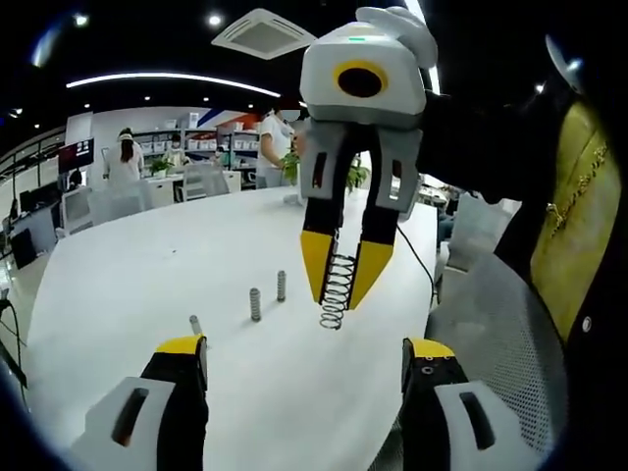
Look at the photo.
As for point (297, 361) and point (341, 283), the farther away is point (297, 361).
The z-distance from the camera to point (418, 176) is 11.8 cm.
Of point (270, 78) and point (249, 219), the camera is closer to point (249, 219).
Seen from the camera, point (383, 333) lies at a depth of 29.8 cm.
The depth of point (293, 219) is 82.5 cm.
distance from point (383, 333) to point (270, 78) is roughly 487.6 cm
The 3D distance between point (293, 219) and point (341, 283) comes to 70.5 cm.
